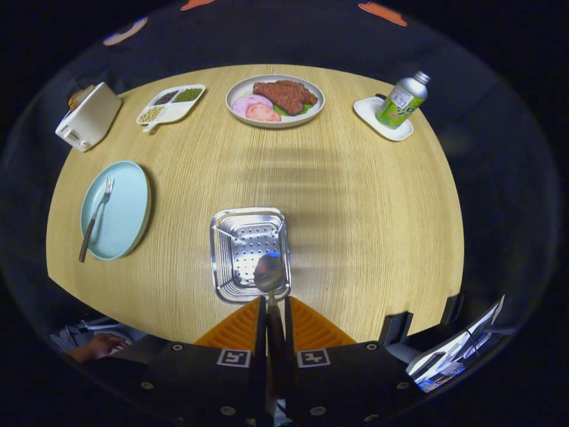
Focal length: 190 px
- the surface at (352, 229) observed depth: 288 mm.
- measured depth of the table at pixel (337, 196): 301 mm.
- depth reading for the surface at (121, 263): 259 mm.
